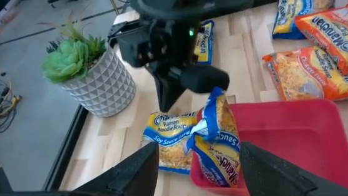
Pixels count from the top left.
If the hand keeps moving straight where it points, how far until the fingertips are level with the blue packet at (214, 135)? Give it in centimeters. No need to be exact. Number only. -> 11
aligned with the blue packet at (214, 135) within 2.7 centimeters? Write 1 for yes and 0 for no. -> 0
